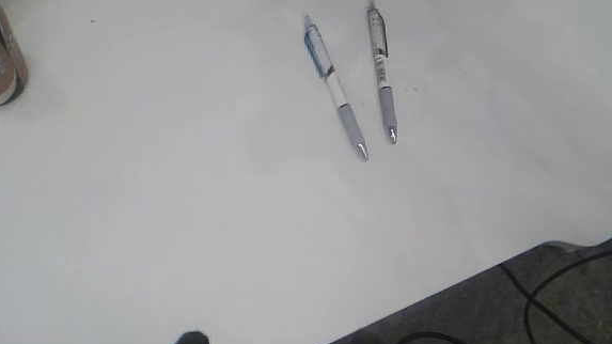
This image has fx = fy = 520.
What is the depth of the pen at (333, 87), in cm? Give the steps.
Real size: about 14.2 cm
Opposite edges: (305, 22), (365, 160)
Apparent size = sqrt((365 - 305)^2 + (160 - 22)^2) = 150 px
Depth = focal length * real size / apparent size = 520 * 14.2 / 150 = 49.2 cm
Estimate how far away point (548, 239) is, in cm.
49.9
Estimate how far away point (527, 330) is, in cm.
140.2
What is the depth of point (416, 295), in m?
0.456
